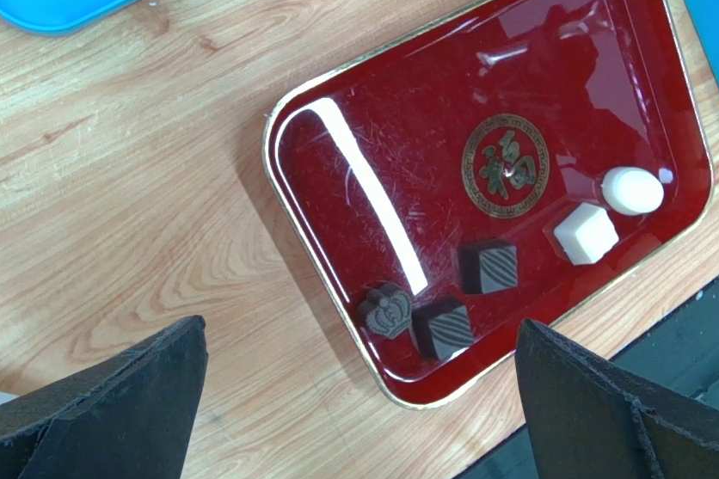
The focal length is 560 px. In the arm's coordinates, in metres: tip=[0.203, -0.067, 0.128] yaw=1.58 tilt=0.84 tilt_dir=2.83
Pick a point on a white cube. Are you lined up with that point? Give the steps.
White cube: pixel (586, 235)
Spot straight below the gripper: (275, 280)
Gap right in the image ~ 0.166 m
Gap up in the image ~ 0.021 m
Image right, in the arm's axes = (cos(yaw), sin(yaw)) = (cos(1.58), sin(1.58)) = (-0.009, 1.000)
Image up, in the arm's axes = (-sin(yaw), cos(yaw)) = (-1.000, -0.009)
Move = gap right * image right + gap up * image up = 0.166 * (-0.009, 1.000) + 0.021 * (-1.000, -0.009) = (-0.022, 0.166) m
Goal = tip + move = (0.203, -0.067) + (-0.022, 0.166) = (0.181, 0.099) m
Distance to move = sqrt((-0.022)**2 + 0.166**2) = 0.167 m
Lined up (within 0.02 m)? 0.167 >= 0.02, so no
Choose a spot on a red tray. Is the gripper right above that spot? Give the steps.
Red tray: pixel (551, 63)
Spot straight below the gripper: (275, 280)
Gap right in the image ~ 0.150 m
Gap up in the image ~ 0.114 m
Image right, in the arm's axes = (cos(yaw), sin(yaw)) = (cos(1.58), sin(1.58)) = (-0.009, 1.000)
Image up, in the arm's axes = (-sin(yaw), cos(yaw)) = (-1.000, -0.009)
Move = gap right * image right + gap up * image up = 0.150 * (-0.009, 1.000) + 0.114 * (-1.000, -0.009) = (-0.115, 0.149) m
Goal = tip + move = (0.203, -0.067) + (-0.115, 0.149) = (0.088, 0.082) m
Distance to move = sqrt((-0.115)**2 + 0.149**2) = 0.188 m
Lined up (within 0.02 m)? 0.188 >= 0.02, so no
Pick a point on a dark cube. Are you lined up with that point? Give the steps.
Dark cube: pixel (441, 318)
Spot straight below the gripper: (275, 280)
Gap right in the image ~ 0.080 m
Gap up in the image ~ -0.020 m
Image right, in the arm's axes = (cos(yaw), sin(yaw)) = (cos(1.58), sin(1.58)) = (-0.009, 1.000)
Image up, in the arm's axes = (-sin(yaw), cos(yaw)) = (-1.000, -0.009)
Move = gap right * image right + gap up * image up = 0.080 * (-0.009, 1.000) + (-0.020) * (-1.000, -0.009) = (0.019, 0.080) m
Goal = tip + move = (0.203, -0.067) + (0.019, 0.080) = (0.222, 0.013) m
Distance to move = sqrt(0.019**2 + 0.080**2) = 0.082 m
Lined up (within 0.02 m)? 0.082 >= 0.02, so no
